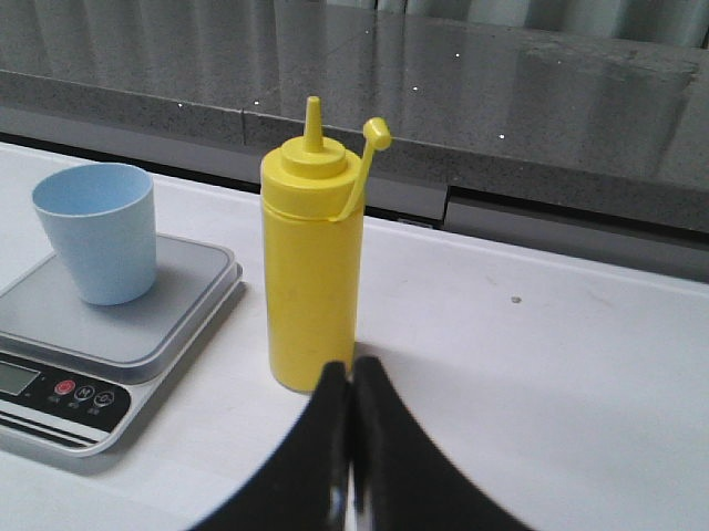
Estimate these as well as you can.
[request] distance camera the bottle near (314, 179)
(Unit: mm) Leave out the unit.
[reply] 301
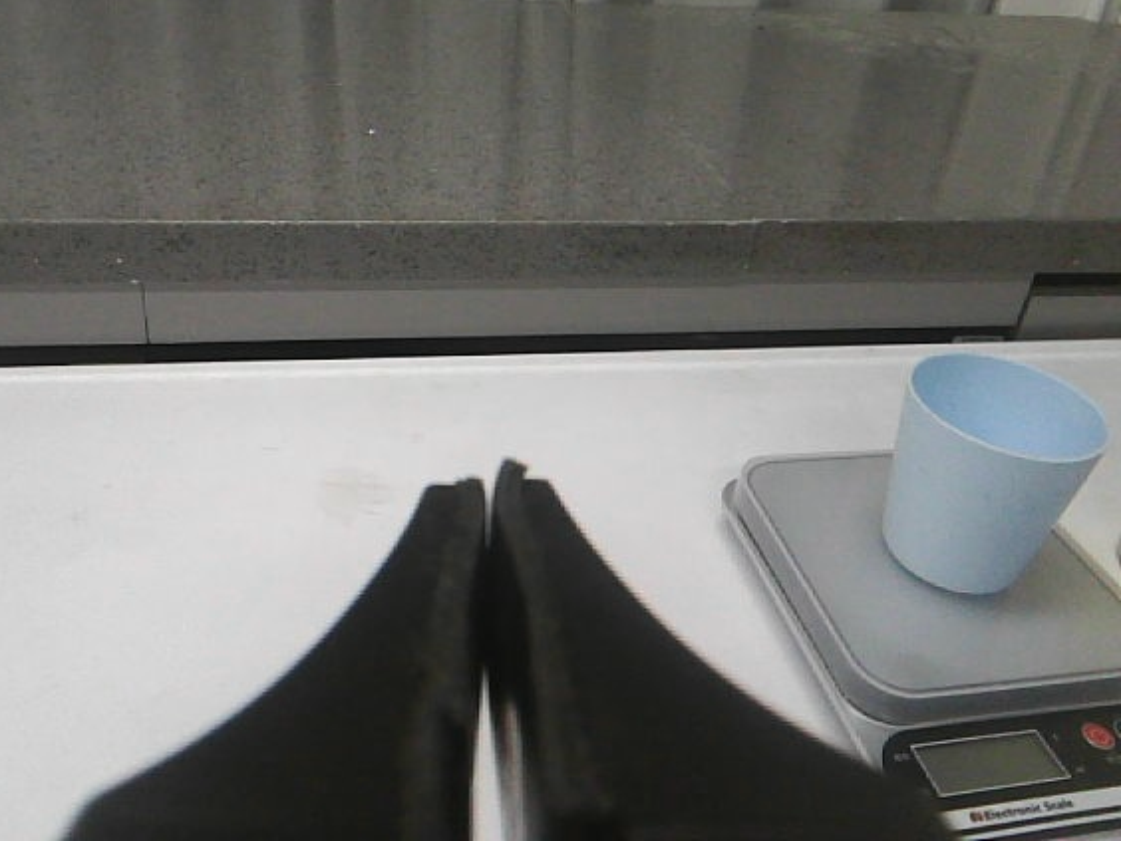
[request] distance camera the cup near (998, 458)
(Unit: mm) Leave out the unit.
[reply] 362
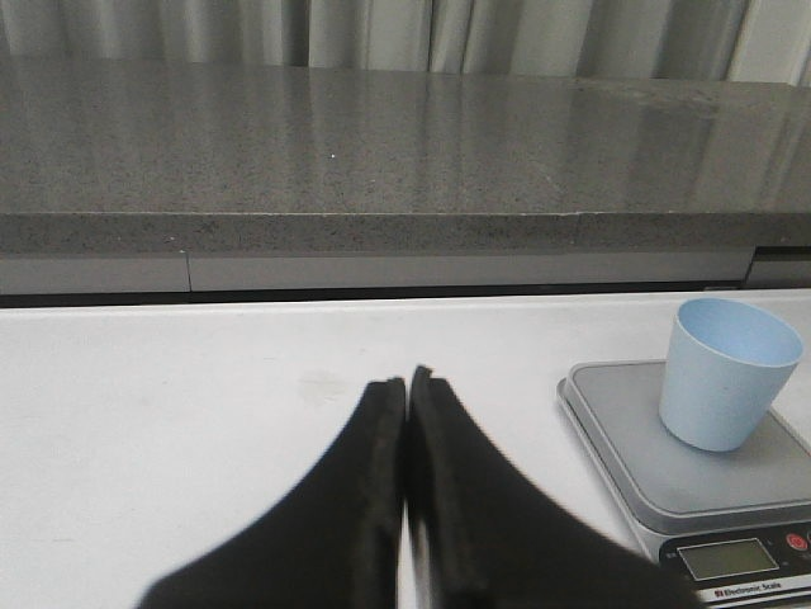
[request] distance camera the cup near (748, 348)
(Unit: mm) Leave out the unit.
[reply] 411
